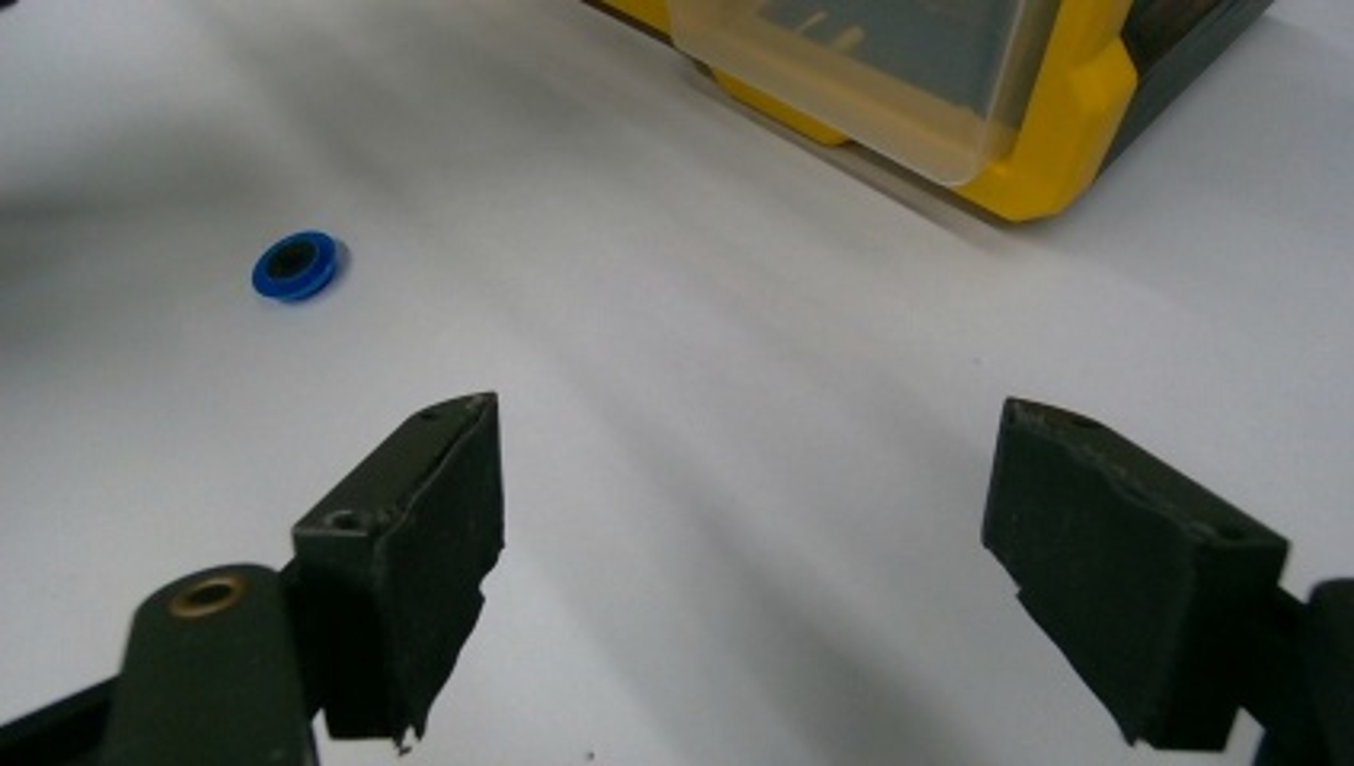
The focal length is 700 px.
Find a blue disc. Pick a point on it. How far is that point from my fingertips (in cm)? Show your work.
Where the fingertips would meet: at (730, 436), depth: about 11.2 cm
Blue disc: at (298, 263), depth: about 23.4 cm
Ahead = object depth - fingertip depth = 23.4 - 11.2 = 12.2 cm
Right of the fingertips: about -13.7 cm
Down from the fingertips: about -5.0 cm
Distance = sqrt(ahead^2 + right^2 + down^2) = sqrt(12.2^2 + (-13.7)^2 + (-5.0)^2) = 19.0 cm
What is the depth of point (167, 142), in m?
0.29
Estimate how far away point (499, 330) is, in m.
0.21
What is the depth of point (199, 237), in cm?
25.5
